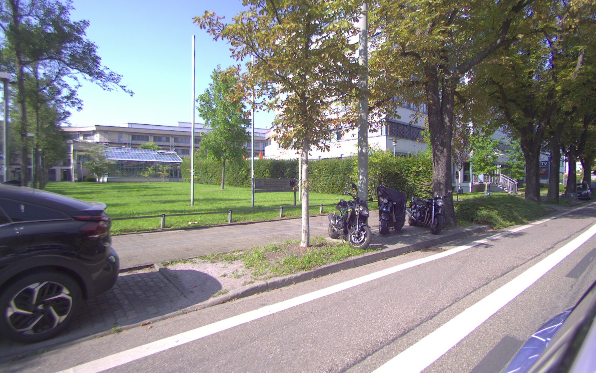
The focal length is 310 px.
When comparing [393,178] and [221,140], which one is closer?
[393,178]

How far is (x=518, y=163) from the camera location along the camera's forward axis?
39946mm

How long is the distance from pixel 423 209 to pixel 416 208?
1.76ft

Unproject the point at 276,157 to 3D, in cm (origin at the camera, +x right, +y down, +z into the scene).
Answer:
(-186, -260, 3315)

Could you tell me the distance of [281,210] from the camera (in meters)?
11.5

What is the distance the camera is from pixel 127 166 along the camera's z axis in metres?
54.0

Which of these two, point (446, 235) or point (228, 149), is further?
point (228, 149)

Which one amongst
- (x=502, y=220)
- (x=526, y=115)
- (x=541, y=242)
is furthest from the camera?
(x=526, y=115)

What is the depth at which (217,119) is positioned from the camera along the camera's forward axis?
26640 millimetres

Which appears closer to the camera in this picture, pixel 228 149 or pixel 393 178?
pixel 393 178

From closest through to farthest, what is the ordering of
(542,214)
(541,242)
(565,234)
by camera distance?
1. (541,242)
2. (565,234)
3. (542,214)

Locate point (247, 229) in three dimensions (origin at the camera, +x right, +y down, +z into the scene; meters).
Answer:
(-1.36, 1.33, 9.05)

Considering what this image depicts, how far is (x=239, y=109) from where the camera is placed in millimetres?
5965

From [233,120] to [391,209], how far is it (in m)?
20.6

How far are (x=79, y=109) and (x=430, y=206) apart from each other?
630 inches

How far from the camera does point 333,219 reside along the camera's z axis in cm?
782

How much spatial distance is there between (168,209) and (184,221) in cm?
329

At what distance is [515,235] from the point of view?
29.1ft

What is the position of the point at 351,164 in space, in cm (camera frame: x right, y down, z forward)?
(461, -141, 2454)

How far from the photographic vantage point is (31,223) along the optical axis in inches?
120

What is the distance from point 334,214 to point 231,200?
10.8m

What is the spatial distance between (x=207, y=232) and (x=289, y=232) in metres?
2.27

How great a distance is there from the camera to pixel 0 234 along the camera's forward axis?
2.85 meters
